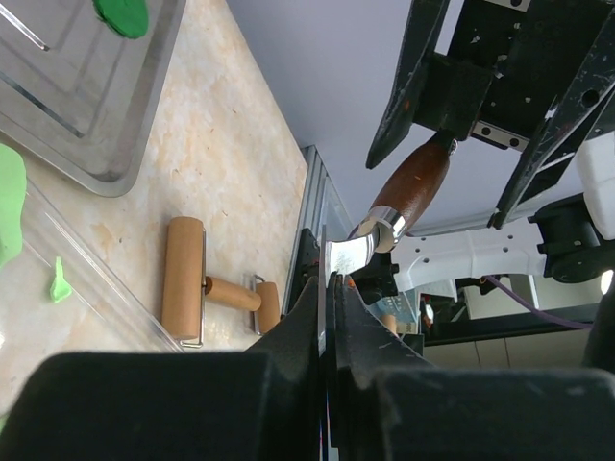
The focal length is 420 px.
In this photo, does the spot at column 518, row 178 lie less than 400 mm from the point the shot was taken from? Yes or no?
yes
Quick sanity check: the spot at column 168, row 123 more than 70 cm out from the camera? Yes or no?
no
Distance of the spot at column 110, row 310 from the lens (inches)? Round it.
12 in
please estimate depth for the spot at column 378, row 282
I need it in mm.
555 mm
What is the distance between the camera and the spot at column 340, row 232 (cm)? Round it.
88 cm
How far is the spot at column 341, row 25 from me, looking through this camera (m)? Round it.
0.66 m
